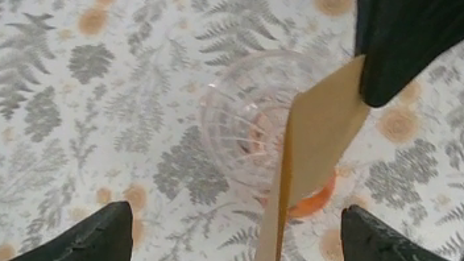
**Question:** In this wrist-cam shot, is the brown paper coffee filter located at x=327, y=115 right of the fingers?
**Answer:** Yep.

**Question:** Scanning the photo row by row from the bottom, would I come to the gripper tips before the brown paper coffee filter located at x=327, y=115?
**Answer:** Yep.

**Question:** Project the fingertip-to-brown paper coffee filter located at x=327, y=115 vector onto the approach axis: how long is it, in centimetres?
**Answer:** Approx. 5.3 centimetres.

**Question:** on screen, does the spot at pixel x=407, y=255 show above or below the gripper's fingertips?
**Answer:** Below.

